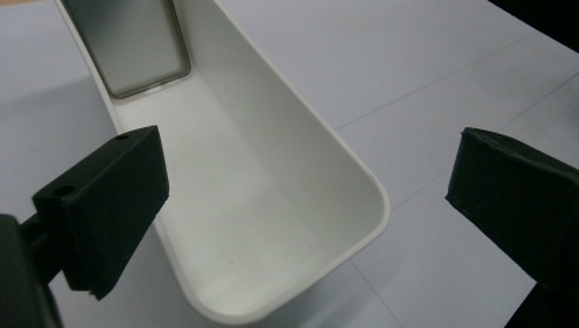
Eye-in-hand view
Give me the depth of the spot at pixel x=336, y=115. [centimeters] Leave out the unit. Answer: 30.2
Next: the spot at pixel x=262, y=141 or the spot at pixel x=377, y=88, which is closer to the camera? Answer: spot at pixel x=262, y=141
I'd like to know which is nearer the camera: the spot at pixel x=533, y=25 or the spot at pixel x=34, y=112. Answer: spot at pixel x=34, y=112
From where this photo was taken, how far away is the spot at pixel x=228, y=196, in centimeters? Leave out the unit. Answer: 22.8
